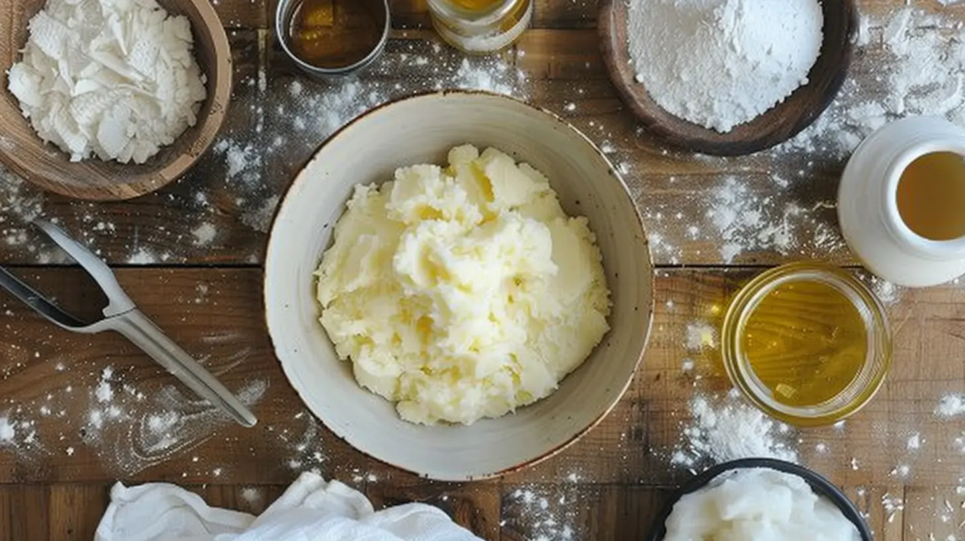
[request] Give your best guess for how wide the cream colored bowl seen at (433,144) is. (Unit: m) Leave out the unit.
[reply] 0.192
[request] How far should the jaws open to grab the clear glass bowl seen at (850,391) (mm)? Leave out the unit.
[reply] 89
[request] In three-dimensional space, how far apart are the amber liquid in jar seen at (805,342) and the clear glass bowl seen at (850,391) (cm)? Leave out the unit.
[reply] 3.8
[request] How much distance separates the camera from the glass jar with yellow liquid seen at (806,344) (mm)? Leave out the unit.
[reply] 909
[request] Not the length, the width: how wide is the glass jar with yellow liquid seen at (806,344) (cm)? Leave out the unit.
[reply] 9.0
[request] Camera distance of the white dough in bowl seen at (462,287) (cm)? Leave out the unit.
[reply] 82.6
